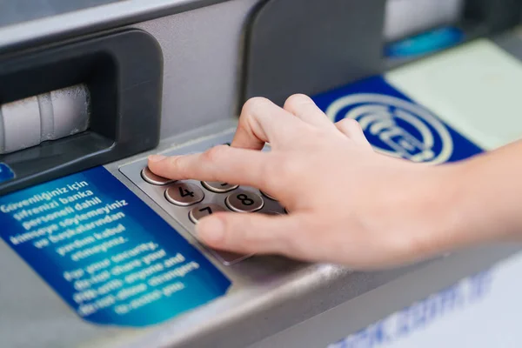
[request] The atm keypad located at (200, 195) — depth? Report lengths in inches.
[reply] 24.3
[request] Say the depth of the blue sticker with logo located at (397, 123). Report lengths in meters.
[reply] 0.706
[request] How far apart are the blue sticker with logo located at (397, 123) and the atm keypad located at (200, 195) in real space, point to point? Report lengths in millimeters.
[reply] 154
